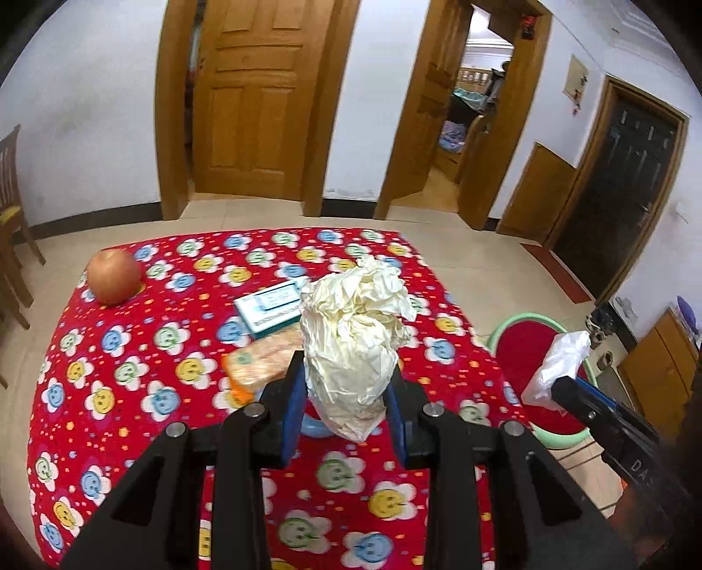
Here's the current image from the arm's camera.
Input: Range to the spot at x=459, y=402?
Output: 241mm
Input: Where along the depth axis is the spot at x=303, y=373, counting from the camera?
Output: 103mm
Input: What depth would a depth sensor at the camera report for the spot at x=173, y=131?
Output: 1057mm
Input: Out of the spot at x=252, y=154 and the spot at x=543, y=340, which is closer in?
Output: The spot at x=543, y=340
Input: What depth would a depth sensor at the camera report for the spot at x=389, y=136?
Output: 1332mm
Input: Less than 700mm between the lens and the spot at x=531, y=122? Reply YES or NO.
Output: NO
Input: Please compute the straight-line distance between the spot at x=303, y=373 and the spot at x=543, y=340.
Output: 489mm
